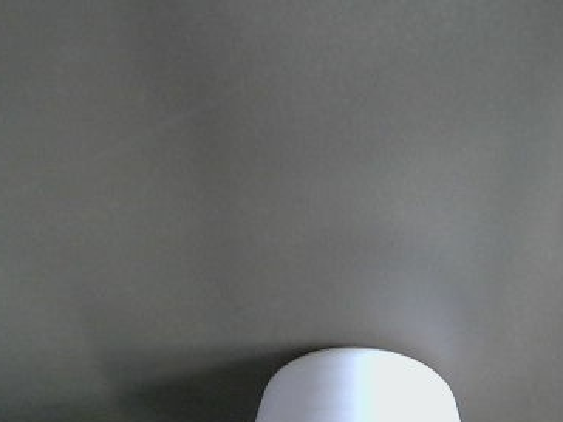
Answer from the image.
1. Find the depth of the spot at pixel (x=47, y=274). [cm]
around 19.4 cm
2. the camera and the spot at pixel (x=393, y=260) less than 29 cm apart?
yes
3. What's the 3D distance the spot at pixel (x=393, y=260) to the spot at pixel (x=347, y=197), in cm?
around 2.5 cm
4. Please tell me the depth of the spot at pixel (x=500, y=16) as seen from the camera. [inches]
around 4.8 in
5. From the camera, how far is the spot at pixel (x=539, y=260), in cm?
around 17.1 cm
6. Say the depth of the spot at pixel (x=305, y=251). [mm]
around 177 mm
